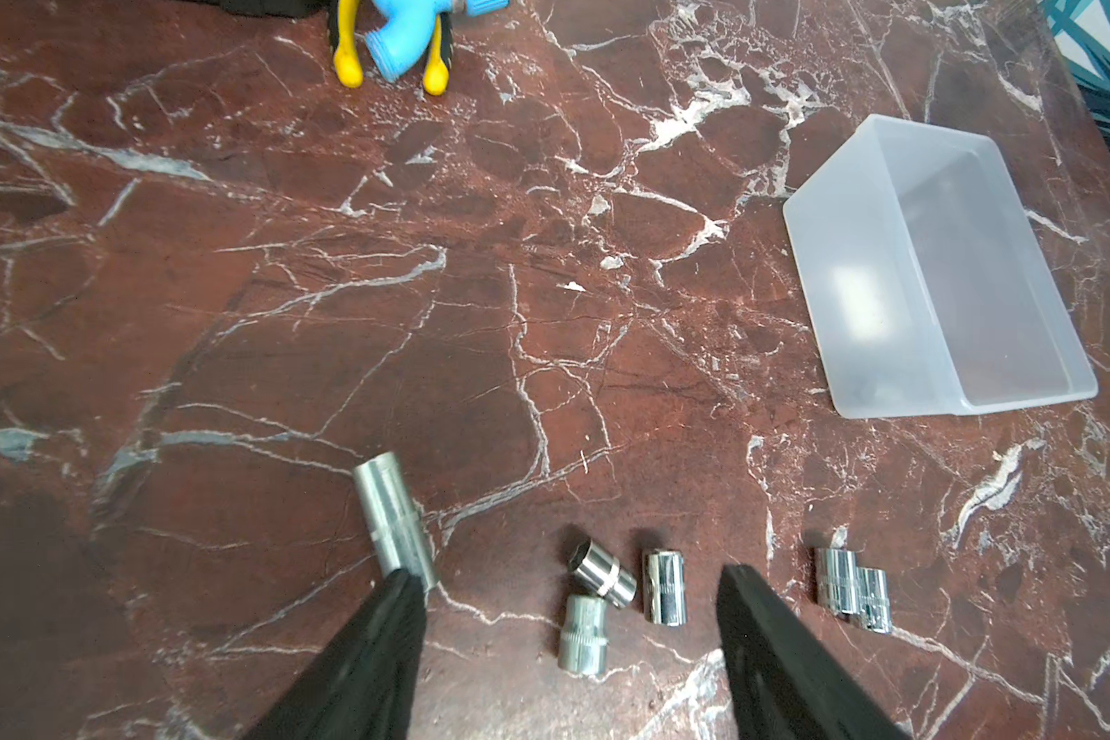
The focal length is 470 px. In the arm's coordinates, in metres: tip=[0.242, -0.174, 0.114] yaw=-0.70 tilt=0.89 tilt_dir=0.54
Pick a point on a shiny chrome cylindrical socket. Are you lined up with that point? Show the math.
Shiny chrome cylindrical socket: at (401, 543)
Going straight down, the gripper lands at: (473, 547)
Error right in the picture ≈ -0.028 m
Error up in the picture ≈ 0.002 m
Picture right, in the arm's axes = (cos(yaw), sin(yaw)) = (cos(-0.70), sin(-0.70)) = (0.765, -0.644)
Picture up, in the arm's axes = (-sin(yaw), cos(yaw)) = (0.644, 0.765)
Move = error right · picture right + error up · picture up = -0.028 · (0.765, -0.644) + 0.002 · (0.644, 0.765) = (-0.020, 0.020) m
New position = tip + move = (0.242, -0.174) + (-0.020, 0.020) = (0.222, -0.154) m
Distance to move = √((-0.020)² + 0.020²) = 0.028 m
Lined up (within 0.02 m)? 0.028 ≥ 0.02, so no
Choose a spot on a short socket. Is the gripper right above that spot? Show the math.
Short socket: at (662, 564)
Going straight down, the gripper lands at: (473, 547)
Error right in the picture ≈ 0.076 m
Error up in the picture ≈ -0.008 m
Picture right, in the arm's axes = (cos(yaw), sin(yaw)) = (cos(-0.70), sin(-0.70)) = (0.765, -0.644)
Picture up, in the arm's axes = (-sin(yaw), cos(yaw)) = (0.644, 0.765)
Move = error right · picture right + error up · picture up = 0.076 · (0.765, -0.644) + (-0.008) · (0.644, 0.765) = (0.053, -0.055) m
New position = tip + move = (0.242, -0.174) + (0.053, -0.055) = (0.295, -0.229) m
Distance to move = √(0.053² + (-0.055)²) = 0.076 m
Lined up (within 0.02 m)? 0.076 ≥ 0.02, so no
